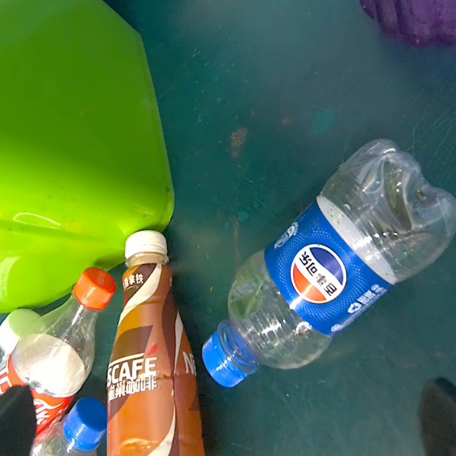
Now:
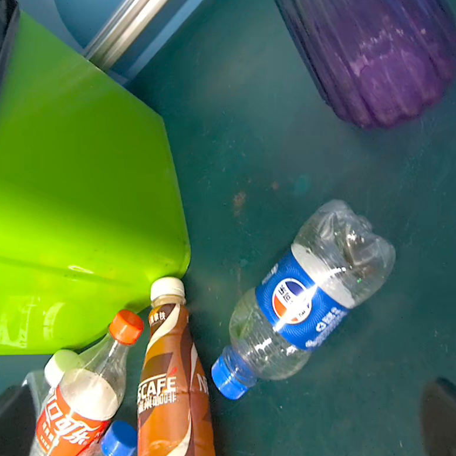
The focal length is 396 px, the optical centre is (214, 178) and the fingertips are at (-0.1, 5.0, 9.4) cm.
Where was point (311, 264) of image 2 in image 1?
[349, 226]
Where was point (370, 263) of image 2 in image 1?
[433, 227]
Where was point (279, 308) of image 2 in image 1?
[300, 282]
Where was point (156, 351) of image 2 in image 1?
[131, 323]
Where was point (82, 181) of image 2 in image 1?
[31, 103]
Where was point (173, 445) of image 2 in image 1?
[153, 445]
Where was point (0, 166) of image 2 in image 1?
out of view
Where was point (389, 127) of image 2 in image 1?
[455, 43]
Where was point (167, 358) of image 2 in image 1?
[145, 332]
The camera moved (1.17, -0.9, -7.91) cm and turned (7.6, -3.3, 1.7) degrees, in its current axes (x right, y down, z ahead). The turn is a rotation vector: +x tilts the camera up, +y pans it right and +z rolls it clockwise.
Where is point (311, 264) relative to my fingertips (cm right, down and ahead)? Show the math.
In image 1: (349, 226)
Lens distortion: small
Without the rotation = (349, 226) rotated by (-7.6, 3.3, -1.7) degrees = (381, 278)
Disparity in x = 381 - 311 = 70 px
Pixels from centre = 381 - 214 = 167 px
Depth = (focal length * move right - pixels from centre * move ahead) / disparity = (396 * 1.17 - 167 * (-7.91)) / 70 = (463.32 - (-1320.97)) / 70 = 1784.29 / 70 = 25.5 cm
Right of the camera: about 6.2 cm
Down from the camera: about 5.2 cm
Offset = (right, down, depth) - fingertips = (6.2, 5.2, 25.5) - (-0.1, 5.0, 9.4) = (6.3, 0.2, 16.1) cm
Between the fingers? no
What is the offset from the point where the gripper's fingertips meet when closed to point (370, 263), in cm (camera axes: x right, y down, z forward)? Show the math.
In image 1: (433, 227)
Lens distortion: small
Without the rotation = (433, 227) rotated by (-7.6, 3.3, -1.7) degrees = (472, 277)
Disparity in x = 472 - 370 = 102 px
Pixels from centre = 472 - 214 = 258 px
Depth = (focal length * move right - pixels from centre * move ahead) / disparity = (396 * 1.17 - 258 * (-7.91)) / 102 = (463.32 - (-2040.78)) / 102 = 2504.1 / 102 = 24.6 cm
Right of the camera: about 9.6 cm
Down from the camera: about 5.0 cm
Offset = (right, down, depth) - fingertips = (9.6, 5.0, 24.6) - (-0.1, 5.0, 9.4) = (9.7, 0.0, 15.2) cm
Between the fingers? no
